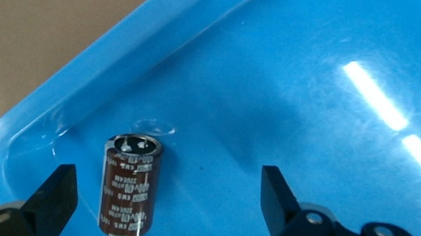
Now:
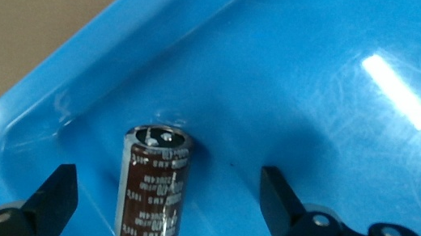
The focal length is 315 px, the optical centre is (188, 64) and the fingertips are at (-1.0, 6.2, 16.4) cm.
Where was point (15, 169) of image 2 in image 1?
[17, 174]
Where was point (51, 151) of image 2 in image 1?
[48, 157]
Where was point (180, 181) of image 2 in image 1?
[146, 182]
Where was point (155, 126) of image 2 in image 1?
[132, 135]
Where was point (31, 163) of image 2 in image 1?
[30, 168]
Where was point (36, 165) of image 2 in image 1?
[35, 169]
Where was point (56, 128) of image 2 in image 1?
[52, 138]
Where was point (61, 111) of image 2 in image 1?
[56, 124]
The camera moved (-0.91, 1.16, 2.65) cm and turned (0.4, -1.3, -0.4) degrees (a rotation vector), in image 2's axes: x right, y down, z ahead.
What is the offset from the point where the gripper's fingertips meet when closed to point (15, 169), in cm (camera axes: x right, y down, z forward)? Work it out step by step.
Same point in image 1: (17, 174)
Lens distortion: small, but there's too little parallax to triangulate reliably
Estimated depth ≈ 14.6 cm
Right of the camera = (x - centre x) · depth / focal length = (15 - 188) · 14.6 / 315 = -8.0 cm
Down from the camera = (y - centre y) · depth / focal length = (169 - 64) · 14.6 / 315 = 4.9 cm
From the fingertips = (right, down, depth) - fingertips = (-8.0, 4.9, 14.6) - (-1.0, 6.2, 16.4) = (-7.0, -1.3, -1.8) cm
Would closing now pinch that exact spot? no
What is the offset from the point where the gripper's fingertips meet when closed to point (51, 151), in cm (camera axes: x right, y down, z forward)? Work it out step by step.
Same point in image 1: (48, 157)
Lens distortion: small
Corrected for the turn = (48, 157) rotated by (-0.4, 1.3, 0.4) degrees = (56, 158)
Shift in y = 158 - 151 = 7 px, too small to triangulate
Estimated depth ≈ 15.8 cm
Right of the camera = (x - centre x) · depth / focal length = (51 - 188) · 15.8 / 315 = -6.9 cm
Down from the camera = (y - centre y) · depth / focal length = (151 - 64) · 15.8 / 315 = 4.4 cm
From the fingertips = (right, down, depth) - fingertips = (-6.9, 4.4, 15.8) - (-1.0, 6.2, 16.4) = (-5.9, -1.8, -0.6) cm
Would closing now pinch that exact spot? no
